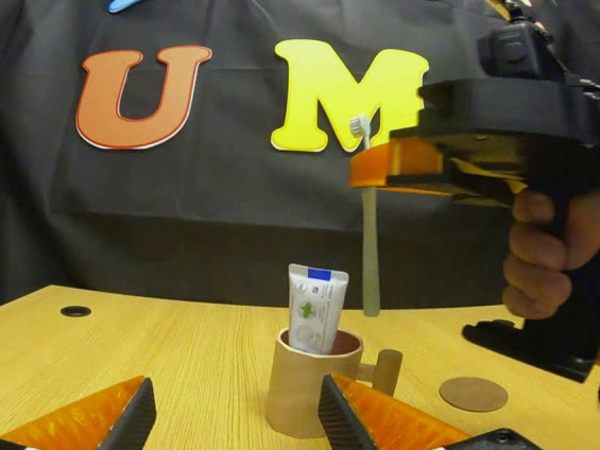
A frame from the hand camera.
Not the pixel distance, the real one: how far is the point at 192,316 from the point at 468,429?
(A) 21 cm
(B) 5 cm
(C) 42 cm
(D) 10 cm
Answer: (C) 42 cm
Now find how far the point at 455,364 is from the point at 412,243.
(A) 53 cm
(B) 31 cm
Answer: (B) 31 cm
How far off is the point at 342,384 from the point at 335,127?
(A) 56 cm
(B) 106 cm
(C) 199 cm
Answer: (A) 56 cm
How far does the point at 335,127 lie from the point of view of this shot?
(A) 62 cm
(B) 18 cm
(C) 10 cm
(D) 33 cm
Answer: (A) 62 cm
Depth difference? the point at 276,49 vs. the point at 468,429.
(A) 16 cm
(B) 60 cm
(C) 38 cm
(D) 24 cm
Answer: (C) 38 cm
